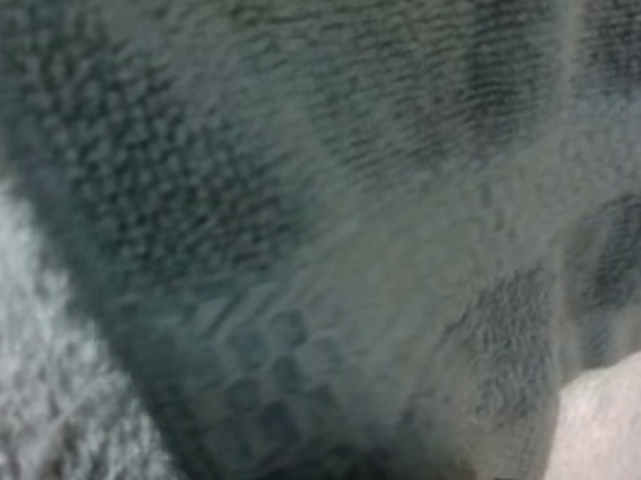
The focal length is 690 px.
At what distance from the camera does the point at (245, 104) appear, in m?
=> Around 0.086 m.
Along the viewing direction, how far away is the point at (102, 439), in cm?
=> 8.6 cm or so.
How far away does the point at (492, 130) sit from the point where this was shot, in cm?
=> 12.0 cm or so.
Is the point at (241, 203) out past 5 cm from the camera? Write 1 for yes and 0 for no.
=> 1
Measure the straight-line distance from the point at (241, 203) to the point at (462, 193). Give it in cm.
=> Estimated: 4.6 cm.
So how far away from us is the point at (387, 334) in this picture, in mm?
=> Estimated at 107 mm.
